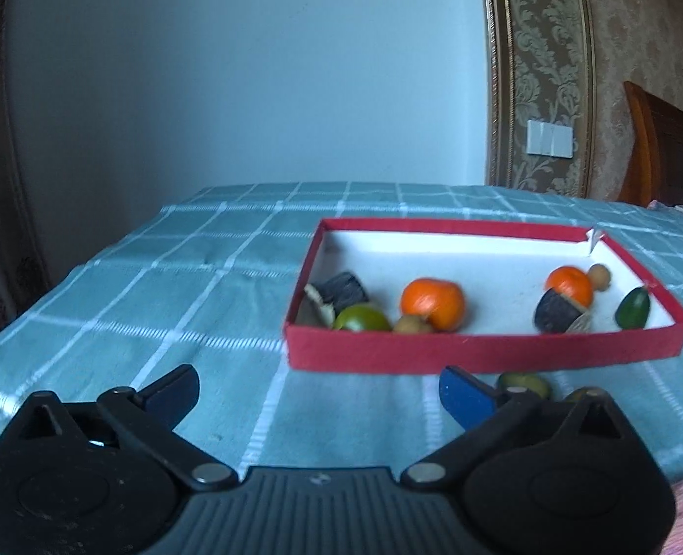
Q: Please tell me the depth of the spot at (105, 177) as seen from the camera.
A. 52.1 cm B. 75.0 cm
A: B
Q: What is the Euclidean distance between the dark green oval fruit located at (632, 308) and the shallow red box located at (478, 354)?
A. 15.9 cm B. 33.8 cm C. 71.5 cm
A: A
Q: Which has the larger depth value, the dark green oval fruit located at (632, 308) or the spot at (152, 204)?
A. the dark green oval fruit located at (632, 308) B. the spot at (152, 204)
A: B
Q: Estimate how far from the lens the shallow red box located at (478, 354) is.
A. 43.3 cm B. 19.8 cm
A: B
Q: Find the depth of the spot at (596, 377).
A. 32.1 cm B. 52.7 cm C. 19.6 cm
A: C
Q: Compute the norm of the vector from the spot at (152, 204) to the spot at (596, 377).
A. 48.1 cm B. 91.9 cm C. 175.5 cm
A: B
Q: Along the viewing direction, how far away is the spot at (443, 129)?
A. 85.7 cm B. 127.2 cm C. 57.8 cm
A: A
